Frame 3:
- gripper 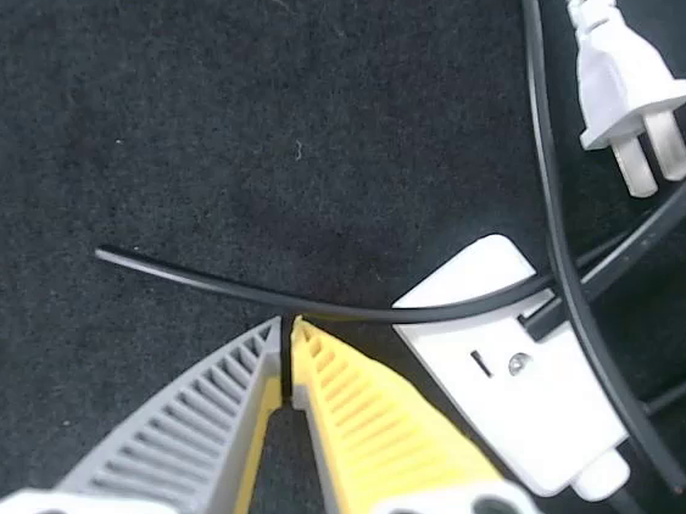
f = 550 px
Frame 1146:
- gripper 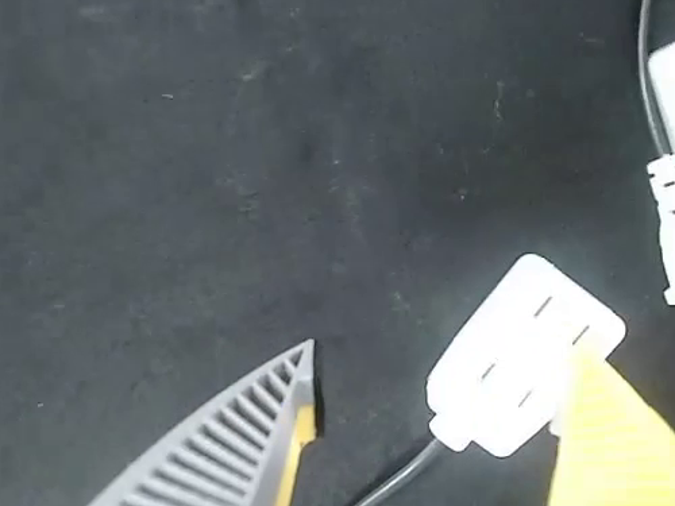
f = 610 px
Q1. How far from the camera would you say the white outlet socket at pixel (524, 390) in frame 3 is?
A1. Approximately 11.4 cm.

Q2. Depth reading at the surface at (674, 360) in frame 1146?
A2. About 16.7 cm from the camera.

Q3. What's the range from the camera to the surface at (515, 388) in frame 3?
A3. The depth is 11.4 cm.

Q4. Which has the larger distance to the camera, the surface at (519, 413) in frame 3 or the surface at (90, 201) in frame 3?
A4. The surface at (90, 201) in frame 3 lies farther out.

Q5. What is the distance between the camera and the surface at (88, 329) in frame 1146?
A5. It's roughly 18.8 cm from the lens.

